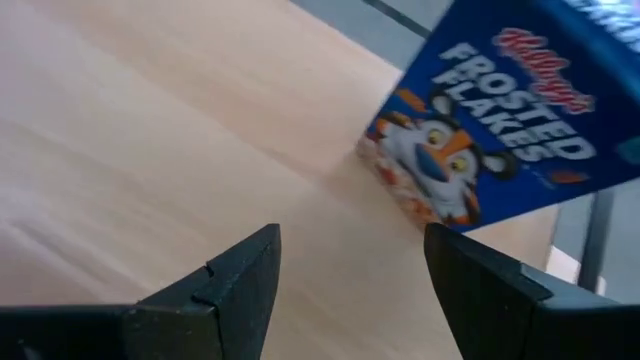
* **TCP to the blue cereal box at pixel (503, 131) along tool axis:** 0.014 m
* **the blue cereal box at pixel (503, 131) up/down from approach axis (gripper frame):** 0.032 m up
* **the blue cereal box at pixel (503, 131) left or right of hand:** right
